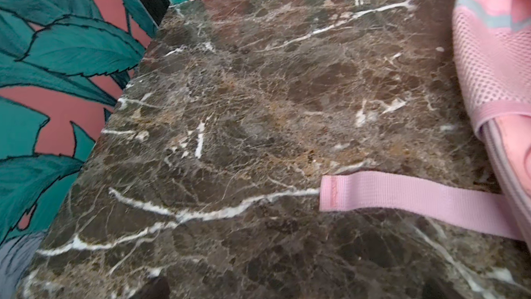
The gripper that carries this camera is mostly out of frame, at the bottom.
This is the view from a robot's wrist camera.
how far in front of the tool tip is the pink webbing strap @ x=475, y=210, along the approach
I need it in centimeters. 6.3cm
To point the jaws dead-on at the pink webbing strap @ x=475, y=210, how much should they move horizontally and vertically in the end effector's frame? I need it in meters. Right 0.114m, down 0.021m
